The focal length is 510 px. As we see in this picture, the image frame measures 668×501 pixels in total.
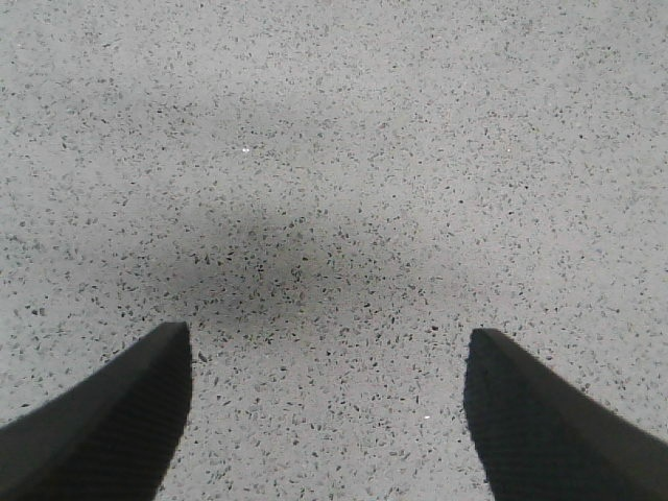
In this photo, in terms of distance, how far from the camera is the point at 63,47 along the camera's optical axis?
12.14 inches

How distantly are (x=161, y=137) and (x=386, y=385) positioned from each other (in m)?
0.184

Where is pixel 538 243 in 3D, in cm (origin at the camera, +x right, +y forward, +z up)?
(11.6, 28.9, -0.3)

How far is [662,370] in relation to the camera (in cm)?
27.0

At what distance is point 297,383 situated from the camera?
0.254m

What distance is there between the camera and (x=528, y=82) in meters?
0.326

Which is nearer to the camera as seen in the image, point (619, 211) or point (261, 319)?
point (261, 319)

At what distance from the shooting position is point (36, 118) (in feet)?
0.956

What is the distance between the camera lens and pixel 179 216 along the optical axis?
0.914 feet

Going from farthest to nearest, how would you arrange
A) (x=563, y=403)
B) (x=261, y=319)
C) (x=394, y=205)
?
(x=394, y=205) → (x=261, y=319) → (x=563, y=403)

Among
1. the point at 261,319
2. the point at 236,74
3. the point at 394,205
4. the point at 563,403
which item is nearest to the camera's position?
the point at 563,403

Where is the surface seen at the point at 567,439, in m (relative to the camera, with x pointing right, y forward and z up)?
(0.034, 0.075, -0.029)

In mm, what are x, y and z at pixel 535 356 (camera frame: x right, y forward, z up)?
(106, 267, -61)

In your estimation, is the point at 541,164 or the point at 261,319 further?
the point at 541,164

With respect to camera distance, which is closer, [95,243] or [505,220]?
[95,243]

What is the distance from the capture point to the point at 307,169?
0.294 meters

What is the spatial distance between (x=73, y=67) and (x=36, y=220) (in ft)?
0.318

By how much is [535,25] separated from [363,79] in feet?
0.410

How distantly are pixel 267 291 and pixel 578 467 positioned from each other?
20.8 centimetres

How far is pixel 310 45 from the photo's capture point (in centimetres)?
32.2

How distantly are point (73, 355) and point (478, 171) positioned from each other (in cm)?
23.7

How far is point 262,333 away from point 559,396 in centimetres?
19.1

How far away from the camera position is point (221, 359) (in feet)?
0.837
